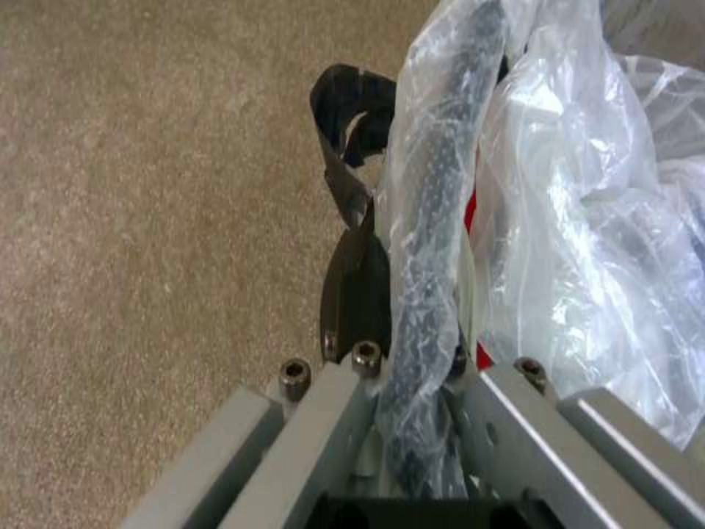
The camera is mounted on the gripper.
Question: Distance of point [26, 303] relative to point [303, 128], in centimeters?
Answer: Somewhere around 28.6 centimeters.

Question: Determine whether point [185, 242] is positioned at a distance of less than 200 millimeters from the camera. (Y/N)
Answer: N.

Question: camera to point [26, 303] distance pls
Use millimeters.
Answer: Around 314 millimeters.

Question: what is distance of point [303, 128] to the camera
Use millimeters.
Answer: Close to 401 millimeters.

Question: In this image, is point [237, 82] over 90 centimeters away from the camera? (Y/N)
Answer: N.

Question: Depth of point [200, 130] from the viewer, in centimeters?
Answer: Maybe 38.0 centimeters.

